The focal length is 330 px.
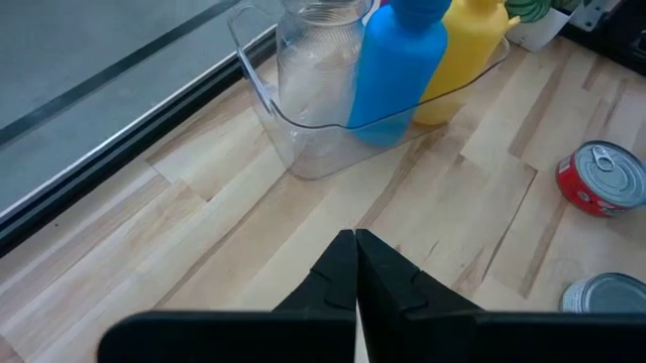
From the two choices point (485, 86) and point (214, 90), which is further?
point (485, 86)

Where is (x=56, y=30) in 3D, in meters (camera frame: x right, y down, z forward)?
(-1.264, -0.723, 1.514)

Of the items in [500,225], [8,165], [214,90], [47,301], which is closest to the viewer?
[47,301]

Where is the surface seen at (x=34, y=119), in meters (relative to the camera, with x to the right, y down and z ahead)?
(-1.167, -0.262, 1.295)

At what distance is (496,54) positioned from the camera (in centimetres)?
32.8

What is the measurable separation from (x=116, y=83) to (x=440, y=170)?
1.541 meters

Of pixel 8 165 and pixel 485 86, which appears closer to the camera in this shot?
pixel 485 86

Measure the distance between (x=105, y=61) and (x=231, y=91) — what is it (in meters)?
1.457

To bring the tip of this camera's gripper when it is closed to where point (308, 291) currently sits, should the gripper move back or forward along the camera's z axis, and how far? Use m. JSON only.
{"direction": "back", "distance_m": 0.045}

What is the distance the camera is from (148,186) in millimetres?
332

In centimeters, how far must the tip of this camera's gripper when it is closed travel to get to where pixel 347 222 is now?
22.7

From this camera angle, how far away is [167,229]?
31.3 cm

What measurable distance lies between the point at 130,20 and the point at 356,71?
1.798 meters

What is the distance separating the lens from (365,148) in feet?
1.239

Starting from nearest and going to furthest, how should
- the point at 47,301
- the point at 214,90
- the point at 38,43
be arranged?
the point at 47,301
the point at 214,90
the point at 38,43

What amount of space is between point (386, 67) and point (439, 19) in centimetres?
5.4

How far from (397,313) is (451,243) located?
0.979 ft

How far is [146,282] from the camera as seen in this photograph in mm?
290

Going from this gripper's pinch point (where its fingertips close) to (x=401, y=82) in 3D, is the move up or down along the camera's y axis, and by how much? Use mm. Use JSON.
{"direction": "up", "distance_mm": 110}

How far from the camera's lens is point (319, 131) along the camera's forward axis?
0.879 ft

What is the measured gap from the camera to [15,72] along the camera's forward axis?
138.8 centimetres

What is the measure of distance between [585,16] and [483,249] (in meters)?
0.432

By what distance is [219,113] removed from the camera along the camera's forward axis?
383mm

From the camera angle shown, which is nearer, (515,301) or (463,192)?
(515,301)

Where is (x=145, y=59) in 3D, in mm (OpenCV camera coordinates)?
(-832, -578, 1498)

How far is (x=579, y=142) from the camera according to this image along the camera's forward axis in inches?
16.38

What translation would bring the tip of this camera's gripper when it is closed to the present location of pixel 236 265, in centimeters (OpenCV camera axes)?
(-9.3, 5.6, 19.5)
